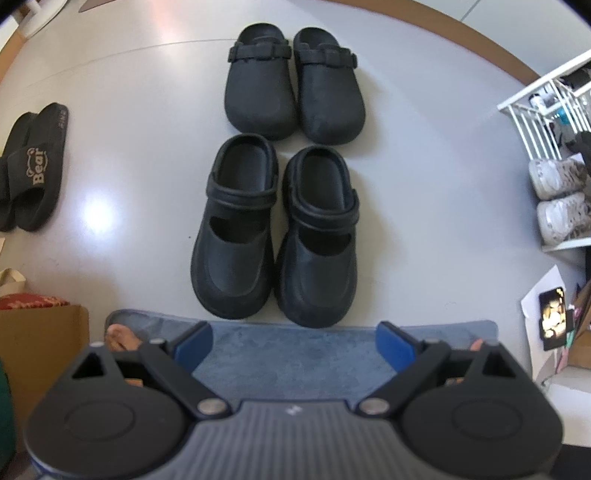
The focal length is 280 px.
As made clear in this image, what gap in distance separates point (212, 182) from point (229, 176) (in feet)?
0.21

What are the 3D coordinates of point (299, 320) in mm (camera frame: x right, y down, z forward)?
(5, 102, 344)

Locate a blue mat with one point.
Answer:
[296,351]

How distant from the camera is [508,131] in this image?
55.2 centimetres

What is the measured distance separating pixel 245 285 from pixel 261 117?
9.58 inches

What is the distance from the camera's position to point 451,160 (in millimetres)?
493

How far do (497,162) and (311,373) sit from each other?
63.0cm

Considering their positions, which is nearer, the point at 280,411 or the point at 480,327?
the point at 280,411

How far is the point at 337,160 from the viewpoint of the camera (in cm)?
39.2

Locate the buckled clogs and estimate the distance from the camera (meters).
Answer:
[264,90], 0.379 meters

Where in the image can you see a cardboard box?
[39, 347]

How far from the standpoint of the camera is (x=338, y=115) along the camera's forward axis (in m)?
0.40

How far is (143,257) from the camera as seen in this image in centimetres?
38.1

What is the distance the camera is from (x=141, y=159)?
0.40m

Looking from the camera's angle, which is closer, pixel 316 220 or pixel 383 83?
pixel 316 220

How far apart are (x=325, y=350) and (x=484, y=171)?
52.1cm

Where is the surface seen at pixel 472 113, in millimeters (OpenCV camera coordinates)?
(441, -327, 533)

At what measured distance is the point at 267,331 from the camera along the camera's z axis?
0.39 metres

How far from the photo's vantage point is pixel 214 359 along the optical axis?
373 millimetres

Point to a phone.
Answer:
(553,318)

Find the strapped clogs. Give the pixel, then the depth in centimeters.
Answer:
[246,262], 32.4 centimeters
